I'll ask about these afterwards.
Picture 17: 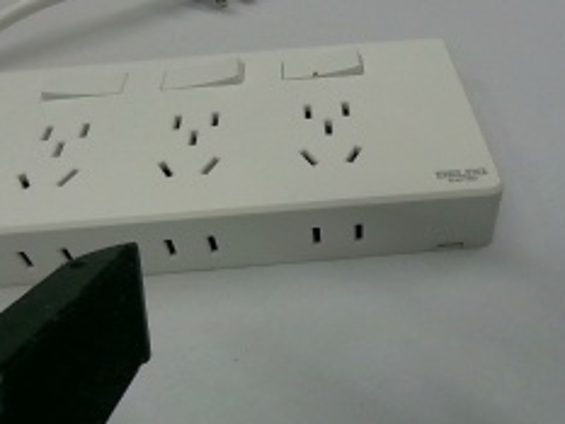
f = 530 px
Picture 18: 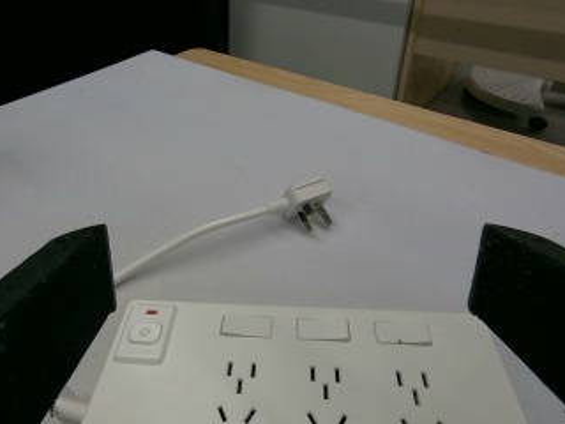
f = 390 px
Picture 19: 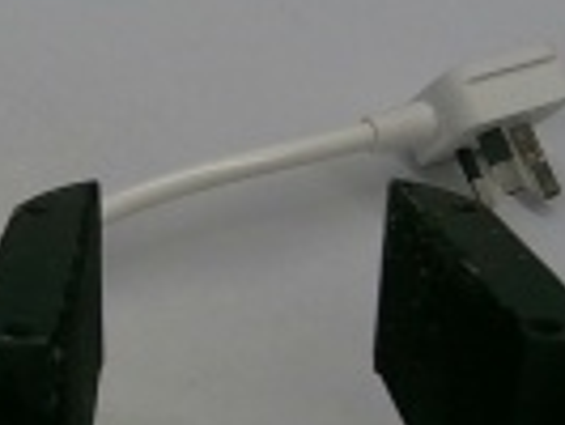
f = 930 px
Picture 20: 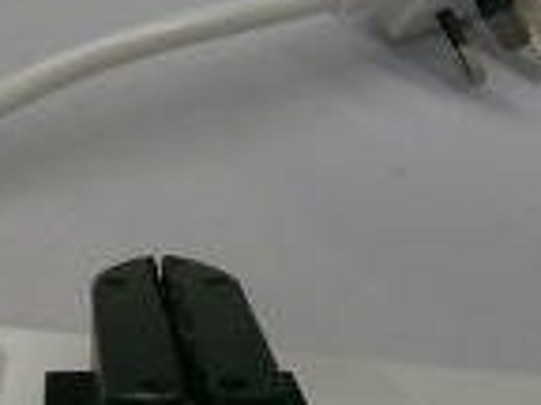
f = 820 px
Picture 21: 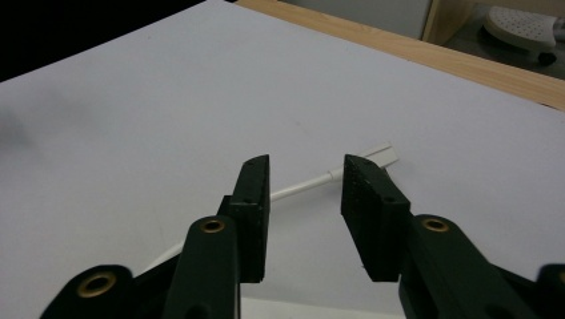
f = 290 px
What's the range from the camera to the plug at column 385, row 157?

0.21 meters.

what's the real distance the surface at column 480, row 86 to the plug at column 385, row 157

0.18 meters.

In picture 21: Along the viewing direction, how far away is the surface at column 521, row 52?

1.43 meters.

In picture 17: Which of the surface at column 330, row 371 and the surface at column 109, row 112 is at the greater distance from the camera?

The surface at column 109, row 112.

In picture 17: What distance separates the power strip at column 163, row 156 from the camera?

0.17 meters.

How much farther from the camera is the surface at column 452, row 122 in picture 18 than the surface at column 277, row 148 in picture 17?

0.31 meters.

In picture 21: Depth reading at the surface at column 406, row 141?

0.27 meters.

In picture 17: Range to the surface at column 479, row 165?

0.15 meters.

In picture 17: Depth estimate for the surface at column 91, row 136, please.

0.18 meters.

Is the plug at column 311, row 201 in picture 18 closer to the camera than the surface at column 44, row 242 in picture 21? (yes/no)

No.

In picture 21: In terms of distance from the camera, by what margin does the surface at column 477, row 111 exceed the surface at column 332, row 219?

0.07 meters.

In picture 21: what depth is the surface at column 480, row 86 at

0.31 meters.

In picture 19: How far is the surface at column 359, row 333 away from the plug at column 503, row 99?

0.07 meters.

